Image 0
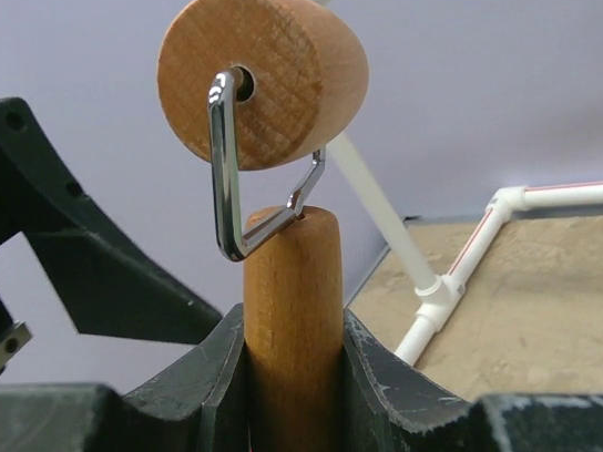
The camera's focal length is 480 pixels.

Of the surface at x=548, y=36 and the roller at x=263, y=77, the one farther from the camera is the surface at x=548, y=36.
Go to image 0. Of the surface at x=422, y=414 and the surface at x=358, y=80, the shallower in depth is the surface at x=422, y=414.
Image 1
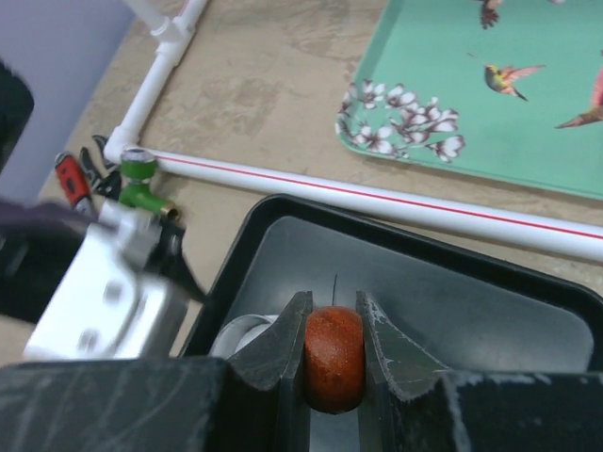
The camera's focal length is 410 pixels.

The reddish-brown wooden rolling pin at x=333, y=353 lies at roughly 11 cm from the camera.
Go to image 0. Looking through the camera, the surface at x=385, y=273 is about 72 cm away.
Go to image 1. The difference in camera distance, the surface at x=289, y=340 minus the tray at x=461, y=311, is -21 cm.
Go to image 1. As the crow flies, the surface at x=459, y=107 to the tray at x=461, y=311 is 20 cm.
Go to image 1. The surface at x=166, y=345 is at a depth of 18 cm.
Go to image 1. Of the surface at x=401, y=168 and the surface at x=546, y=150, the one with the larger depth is the surface at x=401, y=168.
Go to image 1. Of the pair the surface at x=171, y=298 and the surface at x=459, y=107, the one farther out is the surface at x=459, y=107.
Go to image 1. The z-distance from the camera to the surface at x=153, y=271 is 18 cm.
